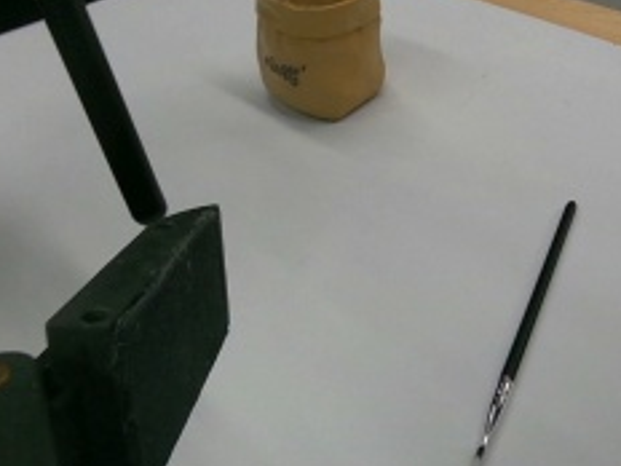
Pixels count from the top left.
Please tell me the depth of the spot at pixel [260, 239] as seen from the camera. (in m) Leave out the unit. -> 0.306
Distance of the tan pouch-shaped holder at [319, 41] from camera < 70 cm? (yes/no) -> Yes
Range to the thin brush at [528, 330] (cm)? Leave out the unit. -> 24.1
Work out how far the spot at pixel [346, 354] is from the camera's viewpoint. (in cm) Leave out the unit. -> 25.0
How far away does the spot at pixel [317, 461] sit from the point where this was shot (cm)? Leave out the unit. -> 22.0
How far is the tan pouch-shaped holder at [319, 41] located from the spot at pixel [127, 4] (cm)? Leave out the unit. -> 29.6
